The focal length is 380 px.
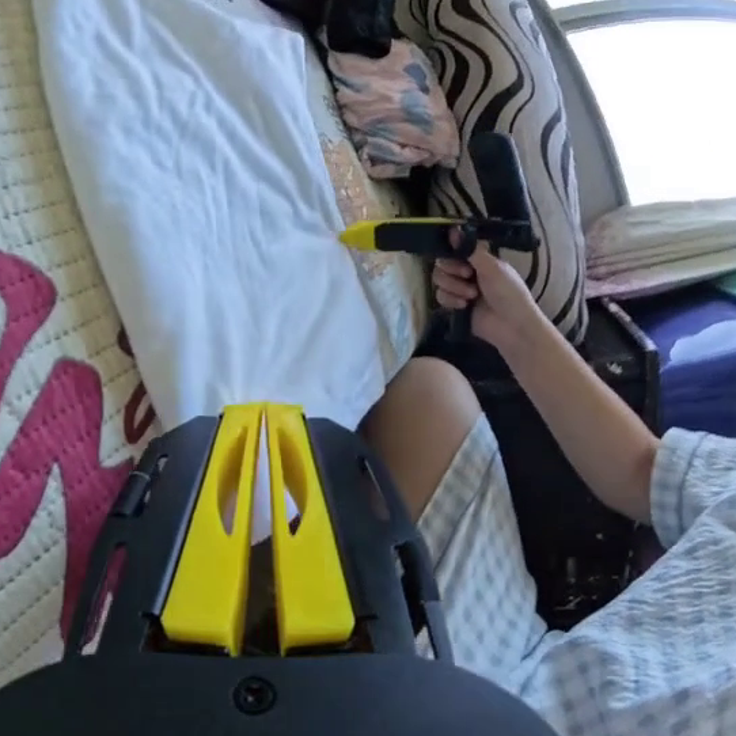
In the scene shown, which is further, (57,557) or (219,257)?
(219,257)

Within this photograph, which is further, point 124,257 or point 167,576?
point 124,257

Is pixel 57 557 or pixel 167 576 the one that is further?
pixel 57 557

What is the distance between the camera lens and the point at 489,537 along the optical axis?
0.41m

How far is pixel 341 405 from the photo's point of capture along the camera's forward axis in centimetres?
33.9

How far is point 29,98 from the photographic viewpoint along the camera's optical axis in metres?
0.12

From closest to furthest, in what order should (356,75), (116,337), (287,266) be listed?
(116,337), (287,266), (356,75)

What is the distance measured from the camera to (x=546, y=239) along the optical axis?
0.65 meters

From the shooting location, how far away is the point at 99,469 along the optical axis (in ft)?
0.45

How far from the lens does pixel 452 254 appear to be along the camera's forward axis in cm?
35.3

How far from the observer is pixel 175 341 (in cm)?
18.8

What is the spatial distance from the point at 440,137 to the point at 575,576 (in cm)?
97.8

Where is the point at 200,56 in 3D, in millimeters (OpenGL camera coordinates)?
(-114, 256, -229)

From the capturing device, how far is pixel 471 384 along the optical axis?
762 millimetres

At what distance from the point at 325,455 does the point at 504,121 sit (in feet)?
2.42

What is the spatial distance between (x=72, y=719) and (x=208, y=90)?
0.35m

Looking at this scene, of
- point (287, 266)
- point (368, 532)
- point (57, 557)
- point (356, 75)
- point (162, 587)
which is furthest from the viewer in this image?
point (356, 75)

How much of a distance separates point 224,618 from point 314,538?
0.084 ft

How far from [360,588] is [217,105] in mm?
329

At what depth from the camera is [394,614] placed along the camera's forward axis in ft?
0.21

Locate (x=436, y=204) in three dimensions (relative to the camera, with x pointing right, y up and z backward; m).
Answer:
(0.140, 0.306, -0.702)

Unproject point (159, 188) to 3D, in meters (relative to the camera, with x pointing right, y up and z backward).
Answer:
(-0.116, 0.110, -0.190)

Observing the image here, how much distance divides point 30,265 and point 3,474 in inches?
3.63
